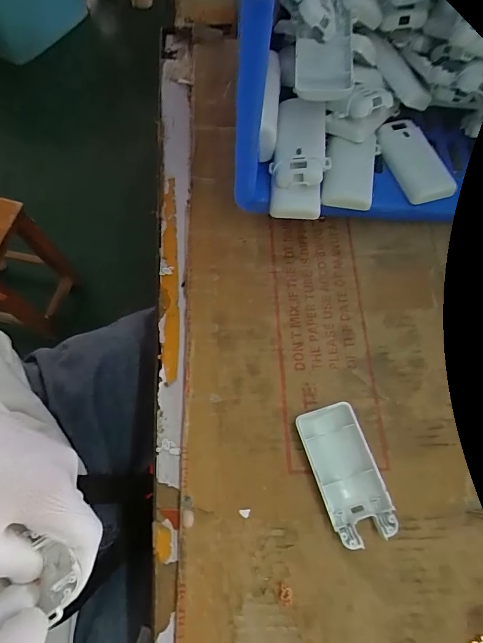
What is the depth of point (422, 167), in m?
0.34
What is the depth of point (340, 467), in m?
0.28
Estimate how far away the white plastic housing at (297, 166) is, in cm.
33.0
